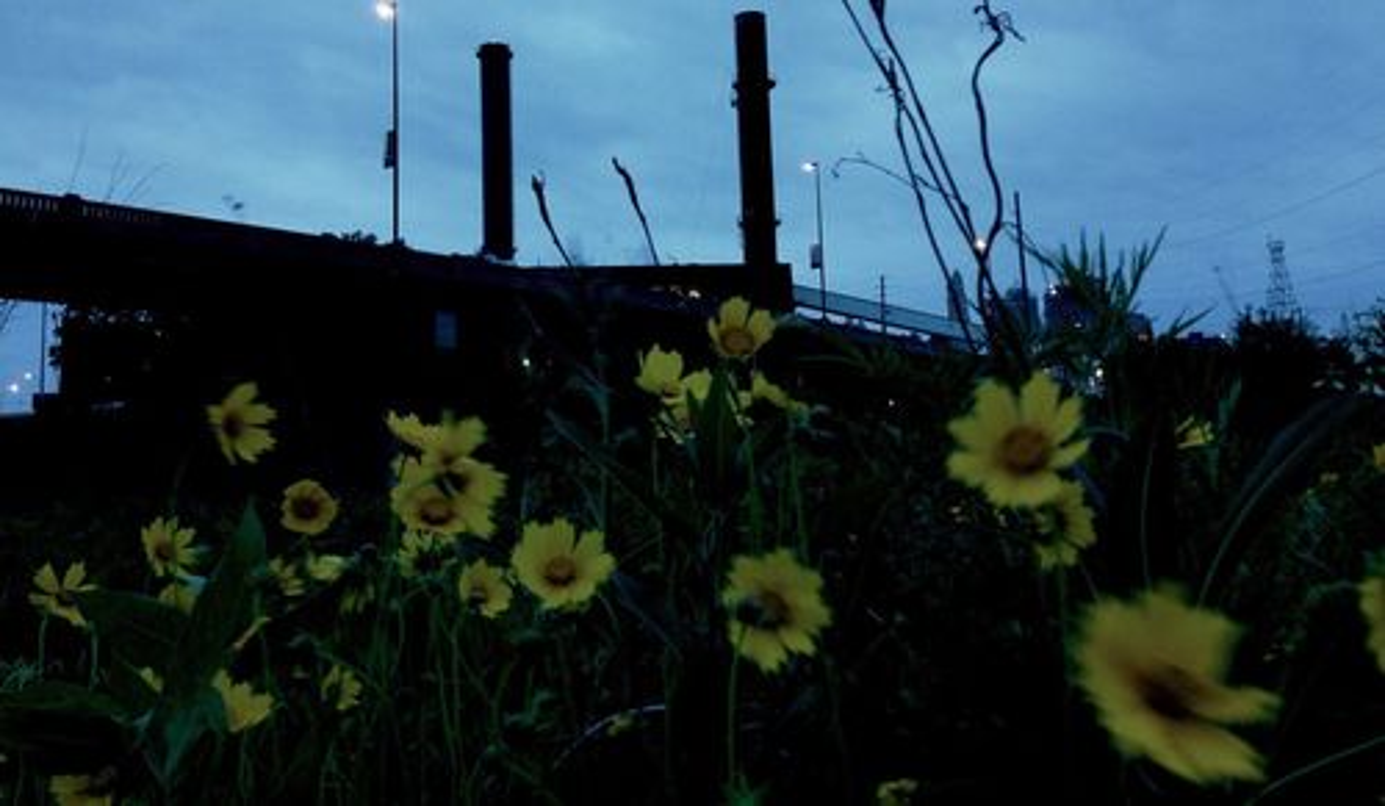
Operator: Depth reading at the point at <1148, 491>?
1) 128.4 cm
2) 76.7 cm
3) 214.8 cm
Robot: 2)
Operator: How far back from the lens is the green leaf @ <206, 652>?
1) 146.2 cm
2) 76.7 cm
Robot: 2)
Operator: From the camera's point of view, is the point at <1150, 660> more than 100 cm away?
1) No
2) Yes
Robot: 1)
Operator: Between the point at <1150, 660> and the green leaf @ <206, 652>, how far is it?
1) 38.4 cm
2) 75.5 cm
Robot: 1)
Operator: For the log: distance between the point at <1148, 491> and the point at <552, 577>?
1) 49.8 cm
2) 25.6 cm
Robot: 2)
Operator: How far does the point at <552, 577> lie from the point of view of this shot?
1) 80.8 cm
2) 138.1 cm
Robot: 1)
